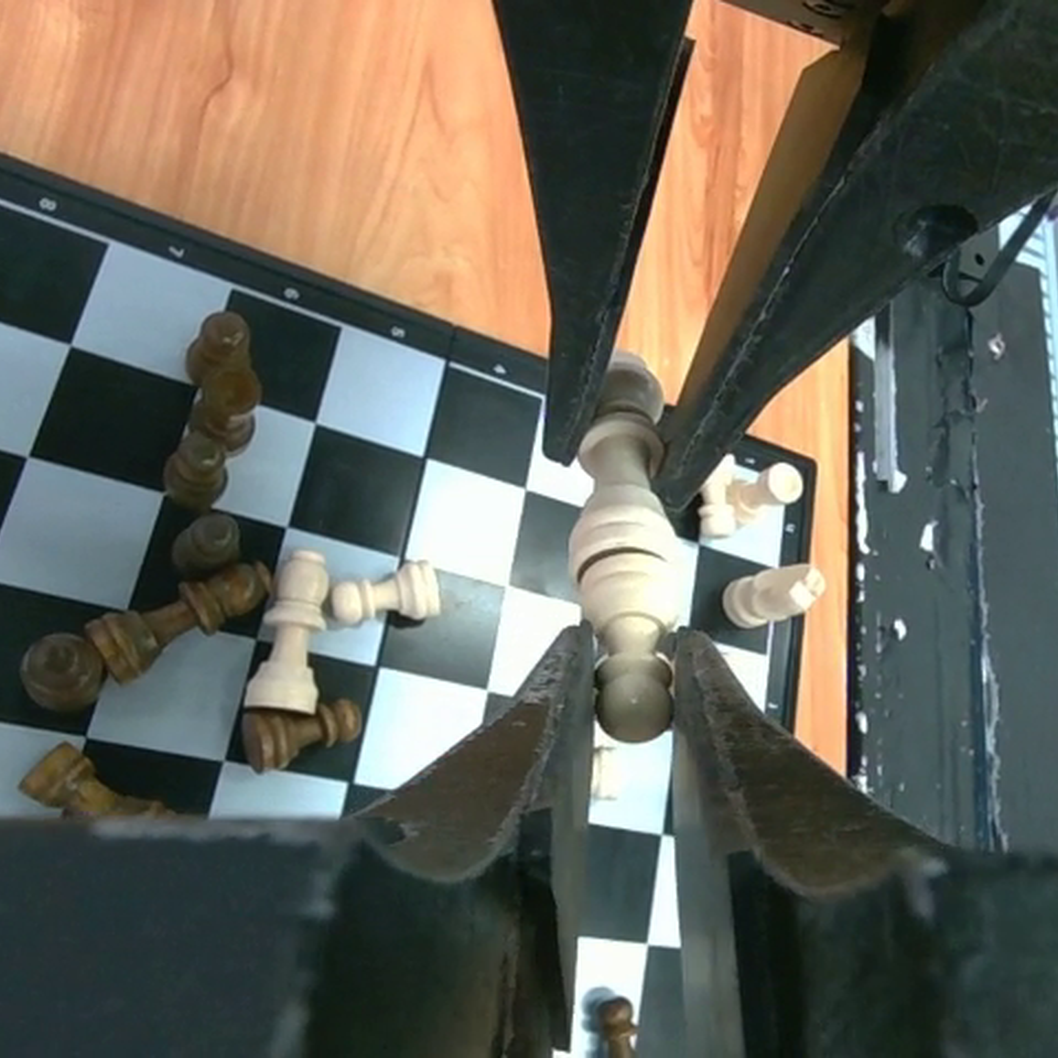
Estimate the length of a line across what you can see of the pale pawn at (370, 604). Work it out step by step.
Real size ~ 2.8 cm
Edge pixels: (334, 615), (437, 585)
Size in the image = sqrt((437 - 334)**2 + (615 - 585)**2) = 107 px
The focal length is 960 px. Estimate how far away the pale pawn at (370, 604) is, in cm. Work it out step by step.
Distance = focal length * real size / size in the image = 960 * 2.8 / 107 = 25.1 cm
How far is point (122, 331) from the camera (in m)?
0.251
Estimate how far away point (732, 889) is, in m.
0.077
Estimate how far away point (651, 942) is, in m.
0.282
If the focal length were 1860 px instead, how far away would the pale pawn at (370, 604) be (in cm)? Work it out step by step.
Distance = focal length * real size / size in the image = 1860 * 2.8 / 107 = 48.7 cm
